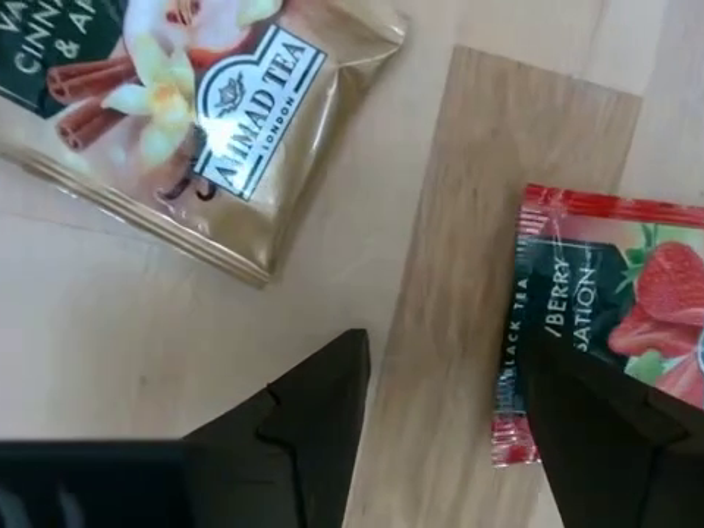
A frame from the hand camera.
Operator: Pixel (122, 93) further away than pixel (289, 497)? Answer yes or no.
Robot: yes
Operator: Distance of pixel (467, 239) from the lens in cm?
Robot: 8.9
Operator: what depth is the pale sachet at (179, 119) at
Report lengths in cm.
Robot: 8.1
